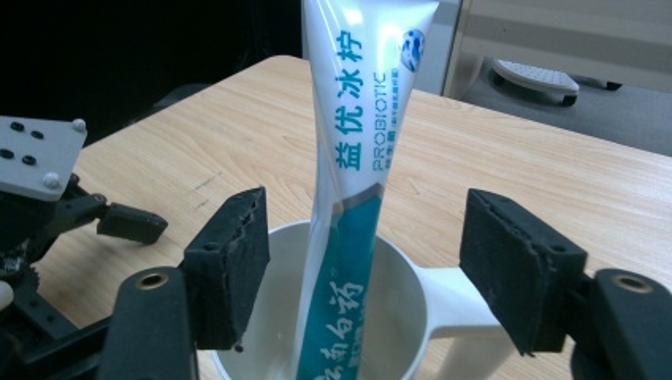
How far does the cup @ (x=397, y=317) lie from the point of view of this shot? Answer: around 13.9 centimetres
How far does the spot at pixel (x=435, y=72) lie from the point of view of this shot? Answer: around 135.9 centimetres
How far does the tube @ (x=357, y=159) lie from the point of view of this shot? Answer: around 10.1 centimetres
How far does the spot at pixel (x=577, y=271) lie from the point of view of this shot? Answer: around 6.4 centimetres
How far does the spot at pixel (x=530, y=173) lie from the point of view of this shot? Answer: around 32.2 centimetres
